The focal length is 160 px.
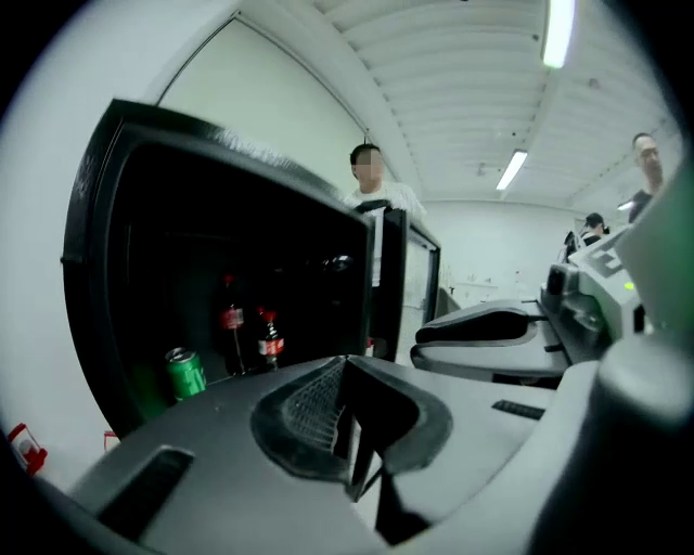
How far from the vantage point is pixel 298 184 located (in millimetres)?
179

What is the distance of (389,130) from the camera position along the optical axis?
180.5cm

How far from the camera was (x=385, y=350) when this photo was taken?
0.280 metres

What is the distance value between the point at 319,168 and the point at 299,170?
4.186 ft

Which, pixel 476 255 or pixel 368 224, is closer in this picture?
pixel 368 224

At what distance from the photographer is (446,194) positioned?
3.528 m

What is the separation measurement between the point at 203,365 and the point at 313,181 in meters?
0.488

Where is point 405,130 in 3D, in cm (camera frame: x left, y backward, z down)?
(-89.3, -191.3, -221.3)

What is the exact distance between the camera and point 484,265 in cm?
319.0

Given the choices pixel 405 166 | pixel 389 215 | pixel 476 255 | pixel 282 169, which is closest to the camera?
pixel 282 169

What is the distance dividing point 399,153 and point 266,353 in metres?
3.157

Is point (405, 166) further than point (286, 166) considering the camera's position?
Yes

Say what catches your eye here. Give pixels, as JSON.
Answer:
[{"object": "green can", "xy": [185, 372]}]

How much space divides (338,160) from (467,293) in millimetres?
3633

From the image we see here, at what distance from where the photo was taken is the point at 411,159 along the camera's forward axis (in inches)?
103.16

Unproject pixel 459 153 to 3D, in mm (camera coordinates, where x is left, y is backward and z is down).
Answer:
(-1973, -2115, -2152)

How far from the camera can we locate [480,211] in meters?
3.227

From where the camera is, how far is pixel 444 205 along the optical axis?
12.088ft
